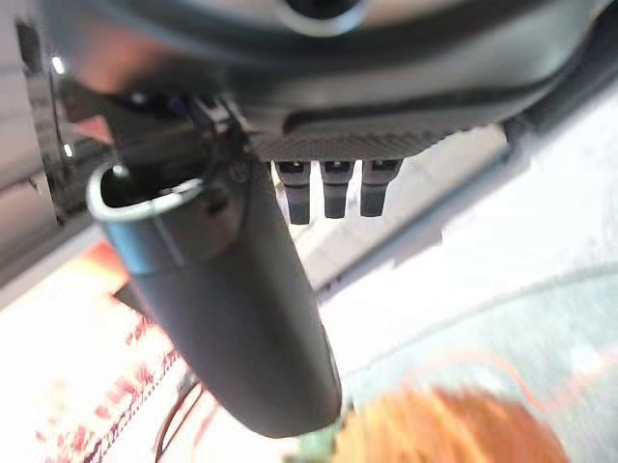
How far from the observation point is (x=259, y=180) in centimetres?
6.6

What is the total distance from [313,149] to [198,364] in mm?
63

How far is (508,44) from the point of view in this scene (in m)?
0.05

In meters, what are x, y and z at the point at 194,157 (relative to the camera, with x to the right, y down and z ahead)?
(-0.023, -0.017, 0.058)

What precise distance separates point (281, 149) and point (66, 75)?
0.136 ft

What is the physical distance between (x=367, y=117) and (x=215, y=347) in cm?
6.4

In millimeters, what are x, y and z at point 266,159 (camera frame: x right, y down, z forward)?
(-10, -20, 72)

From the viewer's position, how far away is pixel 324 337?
9.4 cm

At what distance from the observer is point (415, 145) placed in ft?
0.23

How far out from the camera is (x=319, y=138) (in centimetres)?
6.4

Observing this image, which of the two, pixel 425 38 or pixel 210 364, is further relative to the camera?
pixel 210 364

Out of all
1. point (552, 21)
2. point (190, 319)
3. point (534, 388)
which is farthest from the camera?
point (534, 388)

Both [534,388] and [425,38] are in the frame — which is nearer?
[425,38]

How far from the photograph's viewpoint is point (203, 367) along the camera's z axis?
7.7cm

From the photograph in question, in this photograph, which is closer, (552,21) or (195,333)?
(552,21)

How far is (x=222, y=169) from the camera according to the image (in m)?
0.06

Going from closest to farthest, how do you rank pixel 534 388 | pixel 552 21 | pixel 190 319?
pixel 552 21 → pixel 190 319 → pixel 534 388

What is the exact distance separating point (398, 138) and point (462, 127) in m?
0.01

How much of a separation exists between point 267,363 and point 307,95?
0.07 m

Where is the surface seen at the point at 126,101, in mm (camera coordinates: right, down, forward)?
(-33, -25, 53)

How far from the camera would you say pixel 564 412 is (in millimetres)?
185

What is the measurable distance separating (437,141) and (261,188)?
0.139 feet
